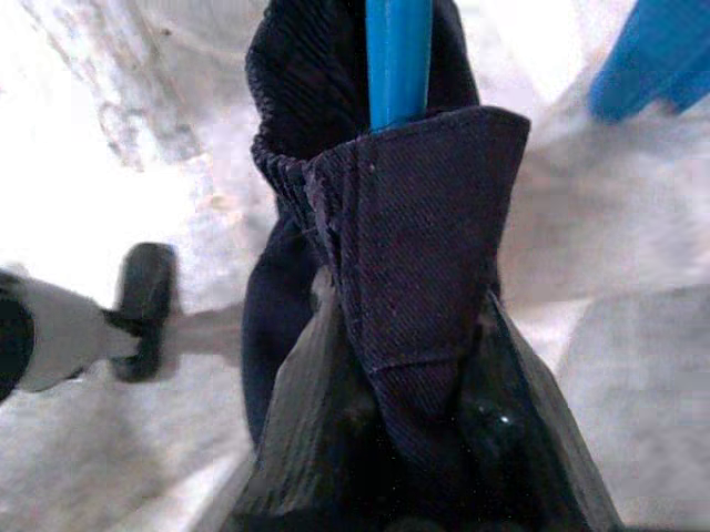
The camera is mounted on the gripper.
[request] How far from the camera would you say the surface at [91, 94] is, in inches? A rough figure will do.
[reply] About 26 in.
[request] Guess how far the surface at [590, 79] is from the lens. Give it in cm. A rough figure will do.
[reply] About 64 cm.
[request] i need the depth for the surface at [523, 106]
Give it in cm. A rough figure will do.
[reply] About 64 cm.
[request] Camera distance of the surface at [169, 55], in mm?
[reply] About 650 mm.
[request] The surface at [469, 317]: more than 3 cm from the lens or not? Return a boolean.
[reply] True
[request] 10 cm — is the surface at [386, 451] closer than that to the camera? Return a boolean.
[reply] True
